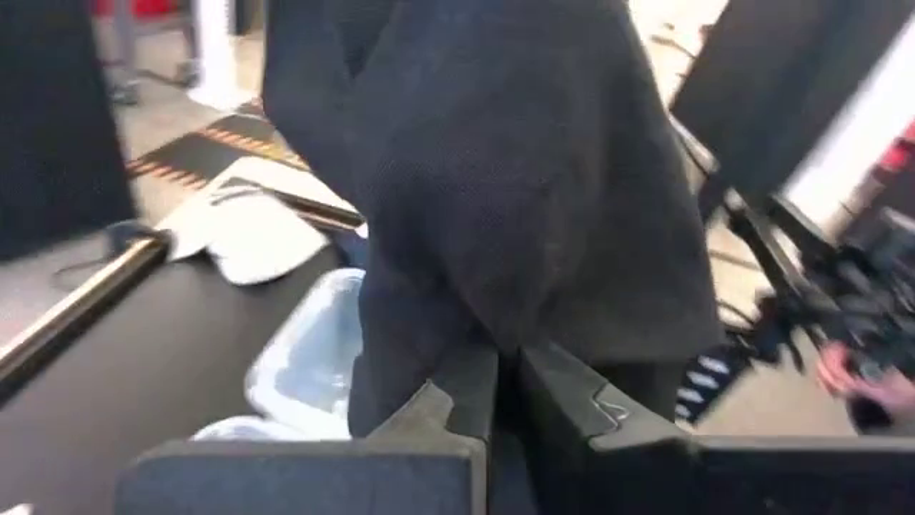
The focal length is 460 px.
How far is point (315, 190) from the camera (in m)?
0.853
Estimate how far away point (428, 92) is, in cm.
10.0
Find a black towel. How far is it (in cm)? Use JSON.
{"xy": [468, 109], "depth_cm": 9.8}
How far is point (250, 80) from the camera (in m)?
3.325
